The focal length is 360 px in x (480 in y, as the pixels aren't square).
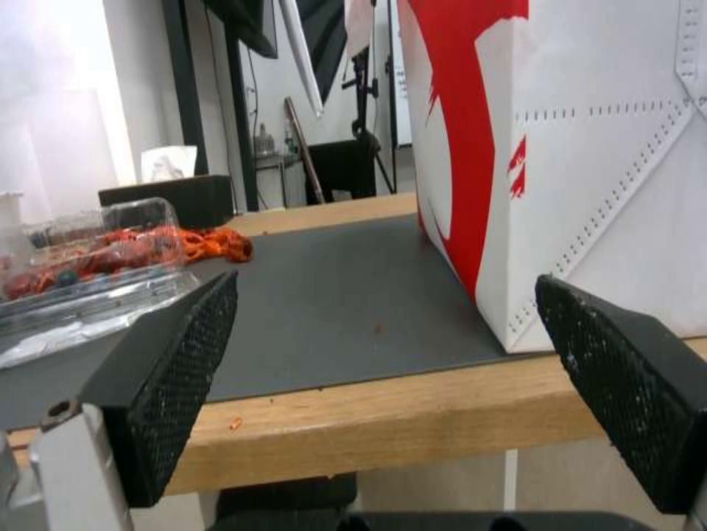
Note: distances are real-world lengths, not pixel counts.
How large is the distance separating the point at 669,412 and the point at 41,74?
3.438ft

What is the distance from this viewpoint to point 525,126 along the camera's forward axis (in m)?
0.18

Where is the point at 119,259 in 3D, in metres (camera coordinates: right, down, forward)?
(-0.279, -0.004, 0.422)

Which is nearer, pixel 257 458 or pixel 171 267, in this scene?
pixel 257 458

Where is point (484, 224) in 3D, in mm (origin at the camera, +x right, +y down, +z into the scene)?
(81, -18, 217)

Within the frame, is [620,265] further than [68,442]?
Yes

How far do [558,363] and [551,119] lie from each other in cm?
10.2

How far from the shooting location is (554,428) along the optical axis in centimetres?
18.7

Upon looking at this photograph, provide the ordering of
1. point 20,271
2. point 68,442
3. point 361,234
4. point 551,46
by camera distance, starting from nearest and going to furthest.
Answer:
point 68,442
point 551,46
point 20,271
point 361,234

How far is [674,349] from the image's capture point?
7.8 cm

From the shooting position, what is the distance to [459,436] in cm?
18.9

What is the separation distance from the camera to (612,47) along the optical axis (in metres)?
0.18

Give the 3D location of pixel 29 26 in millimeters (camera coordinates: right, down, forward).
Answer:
(-671, -368, 734)

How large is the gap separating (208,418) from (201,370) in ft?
0.41

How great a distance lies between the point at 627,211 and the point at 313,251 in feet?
1.15

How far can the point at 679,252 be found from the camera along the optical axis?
19.7cm

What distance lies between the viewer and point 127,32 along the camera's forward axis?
0.81m

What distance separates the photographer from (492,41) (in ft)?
0.61

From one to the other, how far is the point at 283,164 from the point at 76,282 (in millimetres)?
1567

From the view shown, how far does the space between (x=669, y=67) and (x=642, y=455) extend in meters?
0.18

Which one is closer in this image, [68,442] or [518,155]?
[68,442]

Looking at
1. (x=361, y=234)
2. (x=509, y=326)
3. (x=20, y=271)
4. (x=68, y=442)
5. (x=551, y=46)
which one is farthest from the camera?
(x=361, y=234)

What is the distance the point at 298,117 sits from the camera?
9.019 ft
